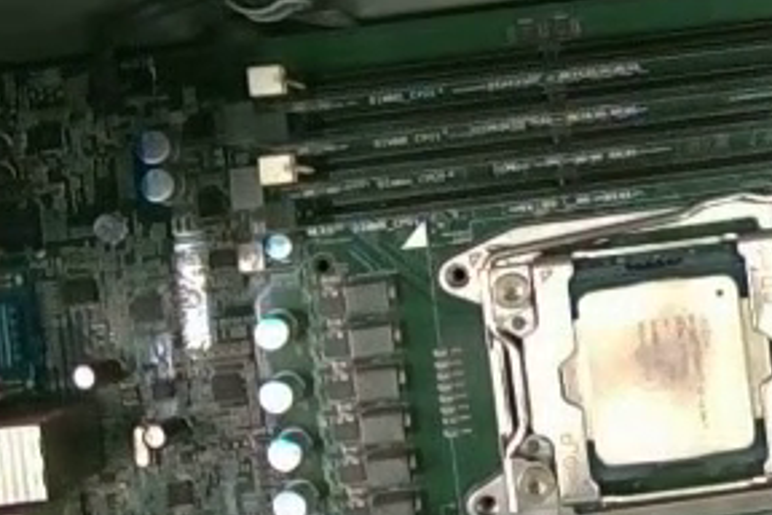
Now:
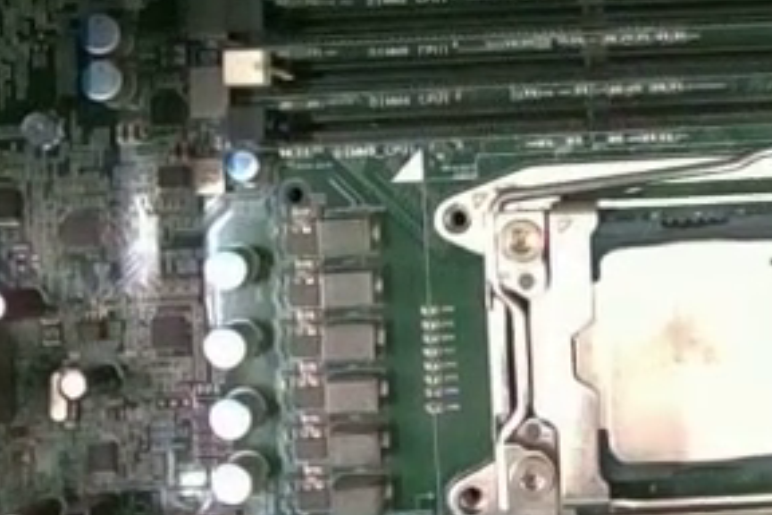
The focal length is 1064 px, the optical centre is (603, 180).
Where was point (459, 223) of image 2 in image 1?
[460, 279]
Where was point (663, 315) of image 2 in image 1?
[632, 342]
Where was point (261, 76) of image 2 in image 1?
[289, 175]
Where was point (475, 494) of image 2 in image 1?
[490, 501]
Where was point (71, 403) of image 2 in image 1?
[152, 451]
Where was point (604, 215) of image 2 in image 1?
[578, 264]
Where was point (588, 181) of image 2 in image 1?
[563, 236]
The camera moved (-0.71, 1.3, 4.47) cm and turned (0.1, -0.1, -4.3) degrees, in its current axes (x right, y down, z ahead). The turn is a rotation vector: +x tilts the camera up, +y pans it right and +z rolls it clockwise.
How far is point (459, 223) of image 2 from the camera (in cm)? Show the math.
Match in image 1: (460, 279)
Lens distortion: small
With the camera's turn undone = (460, 279) rotated by (-0.1, 0.1, 4.3) degrees = (455, 270)
Parallax in y = 270 - 223 = 47 px
Pixels from centre = 270 - 180 = 90 px
Depth = (focal length · move down - pixels from centre · move ahead) / parallax = (1064 · 1.3 - 90 · 4.47) / 47 = (1383.2 - 402.3) / 47 = 980.9 / 47 = 20.9 cm
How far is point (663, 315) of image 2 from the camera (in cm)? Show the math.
Match in image 1: (632, 342)
Lens distortion: small
With the camera's turn undone = (632, 342) rotated by (-0.1, 0.1, 4.3) degrees = (622, 346)
Parallax in x = 622 - 663 = -41 px
Pixels from centre = 622 - 603 = 19 px
Depth = (focal length · move right - pixels from centre · move ahead) / parallax = (1064 · (-0.71) - 19 · 4.47) / (-41) = (-755.44 - 84.93) / (-41) = -840.37 / (-41) = 20.5 cm
